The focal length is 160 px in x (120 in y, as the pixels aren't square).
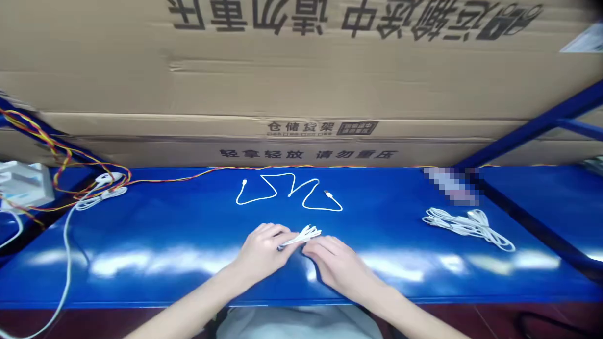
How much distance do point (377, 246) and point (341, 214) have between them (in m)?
0.10

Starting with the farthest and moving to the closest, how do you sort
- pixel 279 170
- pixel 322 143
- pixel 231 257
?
pixel 279 170, pixel 322 143, pixel 231 257

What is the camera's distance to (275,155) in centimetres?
43.6

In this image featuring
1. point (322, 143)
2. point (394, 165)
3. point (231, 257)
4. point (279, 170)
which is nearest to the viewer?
point (231, 257)

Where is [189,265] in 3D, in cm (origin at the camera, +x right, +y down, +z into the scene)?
(-21.4, 24.3, 27.8)

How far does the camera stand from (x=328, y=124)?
34.0 cm

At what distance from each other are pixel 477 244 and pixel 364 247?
0.25 m

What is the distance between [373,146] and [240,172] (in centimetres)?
39.2

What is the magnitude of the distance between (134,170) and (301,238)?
22.14 inches

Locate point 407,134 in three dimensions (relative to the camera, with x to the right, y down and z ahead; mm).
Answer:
(253, -113, 409)

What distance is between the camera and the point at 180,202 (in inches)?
14.37

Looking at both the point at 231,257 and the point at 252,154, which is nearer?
the point at 231,257

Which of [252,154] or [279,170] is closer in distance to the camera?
[252,154]

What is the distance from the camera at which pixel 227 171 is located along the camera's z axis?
1.512ft

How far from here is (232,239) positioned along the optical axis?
32.6 centimetres

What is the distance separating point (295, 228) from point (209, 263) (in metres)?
0.19

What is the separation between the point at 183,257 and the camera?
11.35 inches

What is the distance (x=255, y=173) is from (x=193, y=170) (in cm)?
20.7

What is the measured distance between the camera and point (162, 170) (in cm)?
44.5

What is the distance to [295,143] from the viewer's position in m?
0.39

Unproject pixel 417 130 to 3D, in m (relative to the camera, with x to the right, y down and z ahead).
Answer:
(0.268, -0.120, 0.398)

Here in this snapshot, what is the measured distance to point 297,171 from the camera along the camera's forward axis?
48.9 centimetres
